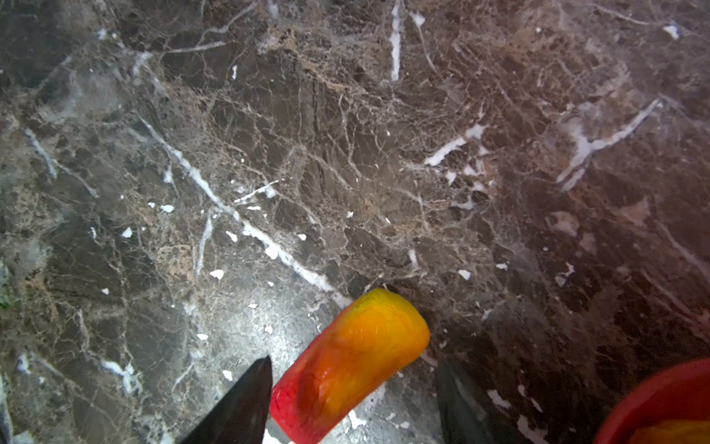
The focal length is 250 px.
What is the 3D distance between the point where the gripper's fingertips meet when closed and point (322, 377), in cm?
1.8

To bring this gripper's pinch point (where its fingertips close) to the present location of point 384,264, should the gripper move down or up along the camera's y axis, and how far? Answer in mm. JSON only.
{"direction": "up", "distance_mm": 31}

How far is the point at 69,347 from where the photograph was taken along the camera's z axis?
155mm

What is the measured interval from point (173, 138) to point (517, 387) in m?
0.24

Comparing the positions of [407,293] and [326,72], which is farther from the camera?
[326,72]

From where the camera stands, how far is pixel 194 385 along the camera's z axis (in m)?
0.14

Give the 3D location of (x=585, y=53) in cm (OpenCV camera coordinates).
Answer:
(13.3, -9.4, 14.3)

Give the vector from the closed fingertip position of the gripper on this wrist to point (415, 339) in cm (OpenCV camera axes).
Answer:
(2.9, -0.4, 1.7)

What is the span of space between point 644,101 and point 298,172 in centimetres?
19.6

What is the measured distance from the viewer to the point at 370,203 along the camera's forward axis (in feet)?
0.48

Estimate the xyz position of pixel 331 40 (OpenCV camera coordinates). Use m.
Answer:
(-0.013, -0.114, 0.162)

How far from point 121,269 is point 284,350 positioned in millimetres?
117

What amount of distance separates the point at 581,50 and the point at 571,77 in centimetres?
1.6

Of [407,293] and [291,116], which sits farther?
[291,116]

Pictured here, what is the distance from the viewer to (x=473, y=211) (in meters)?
0.14

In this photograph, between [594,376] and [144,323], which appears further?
[144,323]

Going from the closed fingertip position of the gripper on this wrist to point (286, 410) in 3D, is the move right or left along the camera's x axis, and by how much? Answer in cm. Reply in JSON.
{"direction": "left", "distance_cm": 2.7}

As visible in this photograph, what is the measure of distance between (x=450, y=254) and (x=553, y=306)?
0.06m

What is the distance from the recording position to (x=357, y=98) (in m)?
0.15

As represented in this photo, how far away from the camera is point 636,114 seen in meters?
0.14

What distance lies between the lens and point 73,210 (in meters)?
0.17

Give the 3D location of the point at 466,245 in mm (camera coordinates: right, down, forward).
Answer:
(62, 9, 137)

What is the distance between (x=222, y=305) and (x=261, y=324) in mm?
27

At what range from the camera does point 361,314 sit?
0.11 m

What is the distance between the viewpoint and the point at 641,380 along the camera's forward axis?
0.395 feet
